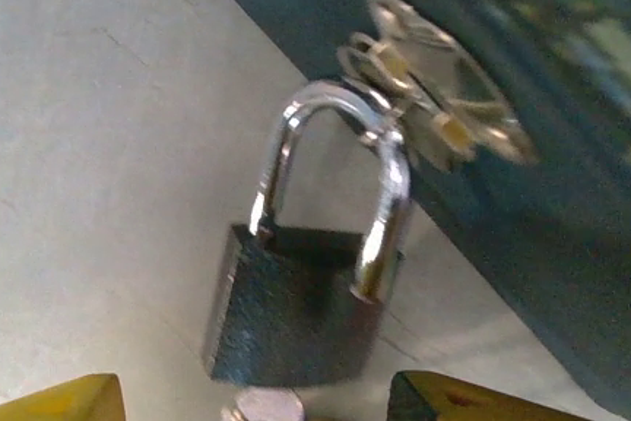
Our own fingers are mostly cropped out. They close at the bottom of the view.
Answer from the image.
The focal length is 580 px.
Check whether the end effector's approach axis comes within 10 mm of the key at <276, 410>. Return a boolean.
False
How far must the fingertips go to be at the small dark padlock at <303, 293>? A rough figure will do.
20 mm.
